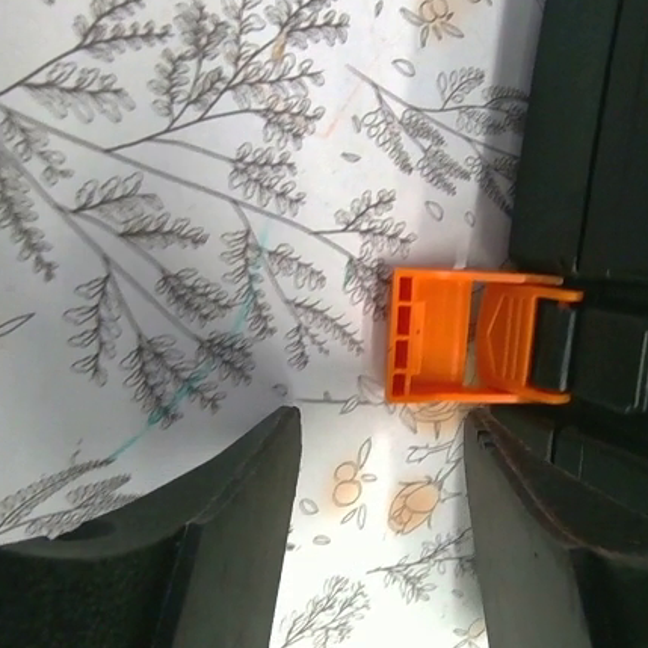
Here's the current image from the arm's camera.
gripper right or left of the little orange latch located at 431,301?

left

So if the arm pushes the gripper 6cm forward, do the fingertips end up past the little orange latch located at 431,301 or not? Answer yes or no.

yes

